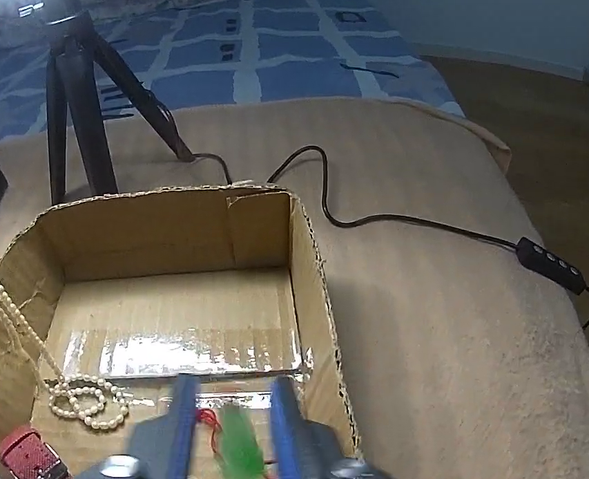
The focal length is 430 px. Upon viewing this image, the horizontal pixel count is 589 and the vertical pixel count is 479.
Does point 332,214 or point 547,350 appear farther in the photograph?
point 332,214

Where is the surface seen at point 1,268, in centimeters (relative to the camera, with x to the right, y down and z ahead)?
(-16.5, 1.4, 19.9)

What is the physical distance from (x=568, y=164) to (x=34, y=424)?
1.286 m

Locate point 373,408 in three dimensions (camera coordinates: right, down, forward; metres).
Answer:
(0.044, 0.088, 0.211)

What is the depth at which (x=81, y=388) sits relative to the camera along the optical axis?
206mm

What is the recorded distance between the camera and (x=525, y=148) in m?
1.057

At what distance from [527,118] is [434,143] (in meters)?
1.039

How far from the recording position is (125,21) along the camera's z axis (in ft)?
2.750

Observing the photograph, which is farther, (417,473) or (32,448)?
(417,473)

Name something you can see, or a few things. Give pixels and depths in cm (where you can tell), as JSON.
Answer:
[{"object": "cardboard box", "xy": [313, 278], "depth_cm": 20.5}, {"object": "red strap", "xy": [33, 457], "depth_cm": 12.6}, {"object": "cream pearl necklace", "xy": [85, 402]}, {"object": "blurred green jade pendant", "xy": [242, 448]}]

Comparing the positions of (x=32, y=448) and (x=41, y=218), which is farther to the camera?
(x=41, y=218)

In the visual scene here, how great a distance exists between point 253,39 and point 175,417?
0.689 m

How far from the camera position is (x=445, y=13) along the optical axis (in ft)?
4.541

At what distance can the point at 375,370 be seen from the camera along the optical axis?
0.228m

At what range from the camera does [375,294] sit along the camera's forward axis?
0.267 metres

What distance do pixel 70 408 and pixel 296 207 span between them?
0.170 m

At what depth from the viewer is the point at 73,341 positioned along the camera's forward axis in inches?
9.01

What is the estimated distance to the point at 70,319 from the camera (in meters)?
0.241
